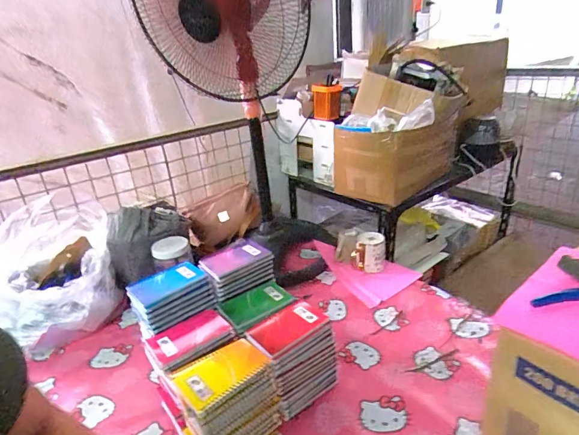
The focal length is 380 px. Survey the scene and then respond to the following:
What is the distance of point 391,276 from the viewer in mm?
1048

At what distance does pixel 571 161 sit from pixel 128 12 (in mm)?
2040

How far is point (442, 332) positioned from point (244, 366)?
0.492 metres

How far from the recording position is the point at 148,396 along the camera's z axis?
765 millimetres

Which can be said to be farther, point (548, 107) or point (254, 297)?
point (548, 107)

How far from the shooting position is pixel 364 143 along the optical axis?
3.424 ft

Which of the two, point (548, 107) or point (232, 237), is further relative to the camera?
point (548, 107)

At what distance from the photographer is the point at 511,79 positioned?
1.549m

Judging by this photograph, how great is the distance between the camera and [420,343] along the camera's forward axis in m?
0.830

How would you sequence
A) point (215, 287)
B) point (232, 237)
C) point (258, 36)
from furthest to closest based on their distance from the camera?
point (232, 237), point (258, 36), point (215, 287)

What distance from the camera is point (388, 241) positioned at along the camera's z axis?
1.167 m

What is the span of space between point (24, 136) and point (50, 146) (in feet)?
0.323

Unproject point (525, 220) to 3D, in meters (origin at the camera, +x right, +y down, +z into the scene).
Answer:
(1.036, 0.014, 1.671)

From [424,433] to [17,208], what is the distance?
104.7 centimetres

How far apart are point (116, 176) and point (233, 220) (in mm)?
367

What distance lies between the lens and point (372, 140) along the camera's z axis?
102.4 cm

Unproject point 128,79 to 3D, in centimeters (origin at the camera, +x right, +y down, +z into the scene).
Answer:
(-81.6, -69.8, 193.0)

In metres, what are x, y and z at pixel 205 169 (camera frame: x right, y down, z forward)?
(-0.282, -0.162, 1.276)

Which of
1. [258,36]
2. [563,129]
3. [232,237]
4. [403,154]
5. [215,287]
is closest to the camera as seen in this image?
[215,287]

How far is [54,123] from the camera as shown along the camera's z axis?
171.4cm

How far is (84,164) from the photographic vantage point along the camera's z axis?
40.97 inches

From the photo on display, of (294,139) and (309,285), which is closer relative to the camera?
(309,285)

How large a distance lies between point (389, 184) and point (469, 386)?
0.556m
